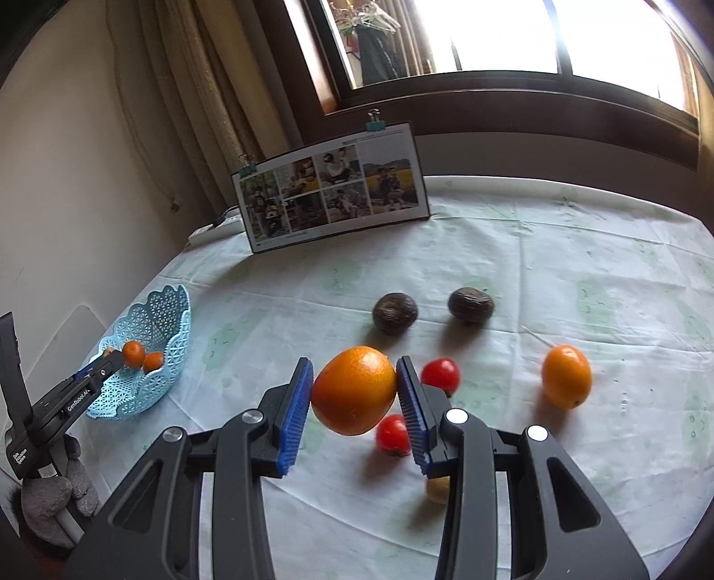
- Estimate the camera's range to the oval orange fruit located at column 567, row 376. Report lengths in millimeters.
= 125
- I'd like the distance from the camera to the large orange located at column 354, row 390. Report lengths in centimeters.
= 10.4
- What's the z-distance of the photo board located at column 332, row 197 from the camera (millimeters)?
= 383
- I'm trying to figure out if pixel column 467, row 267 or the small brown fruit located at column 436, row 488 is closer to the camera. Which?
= small brown fruit located at column 436, row 488
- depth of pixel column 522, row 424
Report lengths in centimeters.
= 14.0
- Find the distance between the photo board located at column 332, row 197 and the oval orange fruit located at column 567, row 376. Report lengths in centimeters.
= 36.0
